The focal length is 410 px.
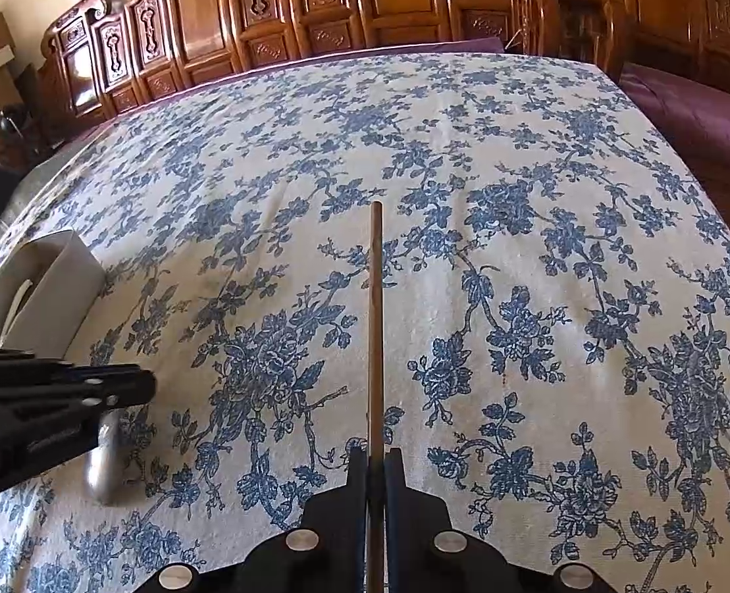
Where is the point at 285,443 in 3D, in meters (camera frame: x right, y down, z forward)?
(-0.037, 0.066, 0.174)

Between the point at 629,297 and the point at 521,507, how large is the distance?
5.35 inches

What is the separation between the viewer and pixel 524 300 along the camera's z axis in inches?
8.09

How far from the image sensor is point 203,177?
0.384 metres

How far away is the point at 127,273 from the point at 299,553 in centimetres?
30.5

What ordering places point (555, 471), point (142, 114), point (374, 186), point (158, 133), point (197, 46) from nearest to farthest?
point (555, 471)
point (374, 186)
point (158, 133)
point (142, 114)
point (197, 46)

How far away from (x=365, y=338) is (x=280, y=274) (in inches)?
3.13

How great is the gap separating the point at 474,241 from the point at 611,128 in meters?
0.254

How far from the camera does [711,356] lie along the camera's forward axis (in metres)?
0.160

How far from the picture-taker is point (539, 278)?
0.215 m

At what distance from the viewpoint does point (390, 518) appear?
0.082 meters

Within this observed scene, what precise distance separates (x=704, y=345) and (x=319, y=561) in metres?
0.222

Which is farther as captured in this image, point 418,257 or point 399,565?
point 418,257

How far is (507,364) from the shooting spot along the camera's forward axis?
0.597ft

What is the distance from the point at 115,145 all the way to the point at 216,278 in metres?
0.552

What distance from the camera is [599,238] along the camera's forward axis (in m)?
0.231

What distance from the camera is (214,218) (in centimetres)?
31.9

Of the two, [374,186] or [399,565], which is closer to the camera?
[399,565]

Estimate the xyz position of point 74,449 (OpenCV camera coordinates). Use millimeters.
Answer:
(-104, 49, 109)

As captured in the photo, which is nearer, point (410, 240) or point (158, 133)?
point (410, 240)

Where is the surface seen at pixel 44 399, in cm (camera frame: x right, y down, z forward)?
(-11.9, 3.2, 11.2)

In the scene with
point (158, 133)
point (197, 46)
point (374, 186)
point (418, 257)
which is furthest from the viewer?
point (197, 46)

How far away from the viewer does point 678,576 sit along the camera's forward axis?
97mm
